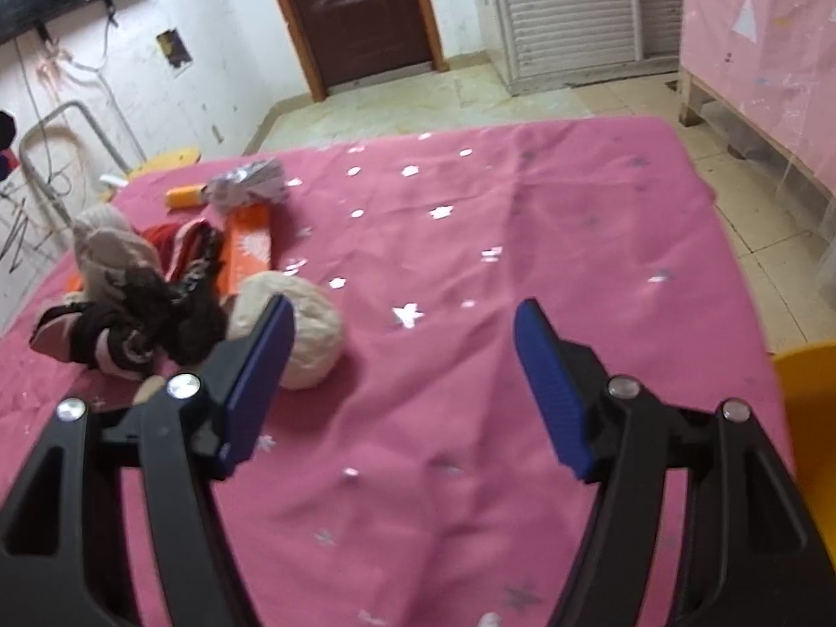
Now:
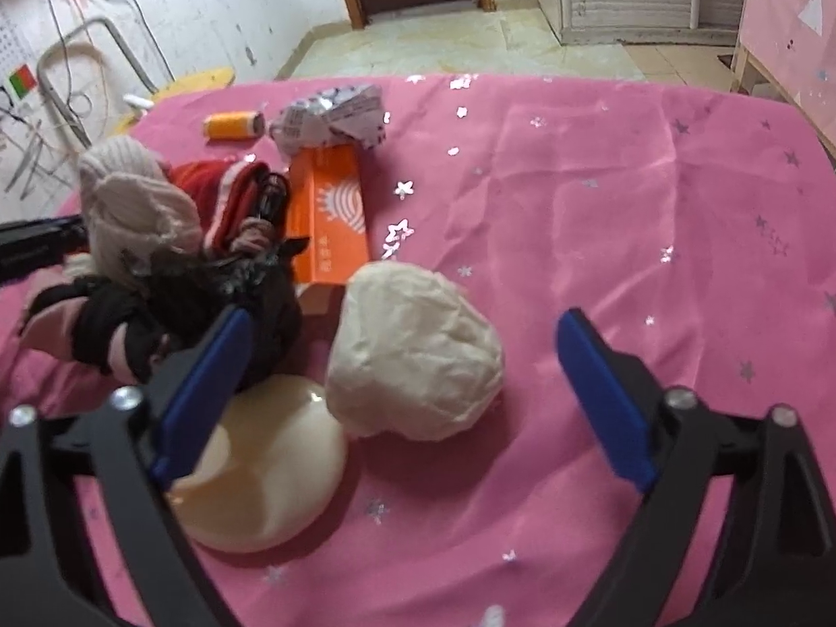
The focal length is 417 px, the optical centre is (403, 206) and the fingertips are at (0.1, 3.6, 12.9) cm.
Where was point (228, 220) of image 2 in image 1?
[181, 263]
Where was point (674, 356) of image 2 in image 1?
[485, 328]
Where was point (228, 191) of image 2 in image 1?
[181, 243]
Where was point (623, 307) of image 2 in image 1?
[447, 296]
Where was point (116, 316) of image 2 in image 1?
[101, 324]
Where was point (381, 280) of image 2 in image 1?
[258, 280]
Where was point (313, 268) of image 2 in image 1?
[231, 285]
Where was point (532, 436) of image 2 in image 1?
[372, 386]
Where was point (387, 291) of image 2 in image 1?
[261, 286]
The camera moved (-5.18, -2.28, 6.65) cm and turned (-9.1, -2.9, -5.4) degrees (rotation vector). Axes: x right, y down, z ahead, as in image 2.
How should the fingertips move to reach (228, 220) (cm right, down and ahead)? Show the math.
Same point in image 1: (181, 263)
Lens distortion: too large to triangulate
Estimated depth ~ 20.0 cm
Right of the camera ~ -8.9 cm
Down from the camera ~ 0.7 cm
From the fingertips = (right, down, depth) - fingertips = (-8.9, 0.7, 20.0) - (0.1, 3.6, 12.9) = (-9.0, -2.9, 7.1) cm
Is that point where the fingertips would close? no
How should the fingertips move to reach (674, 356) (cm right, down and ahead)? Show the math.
Same point in image 1: (485, 328)
Lens distortion: too large to triangulate
Estimated depth ~ 11.6 cm
Right of the camera ~ 9.5 cm
Down from the camera ~ 5.3 cm
From the fingertips = (right, down, depth) - fingertips = (9.5, 5.3, 11.6) - (0.1, 3.6, 12.9) = (9.4, 1.7, -1.3) cm
Is that point where the fingertips would close? no
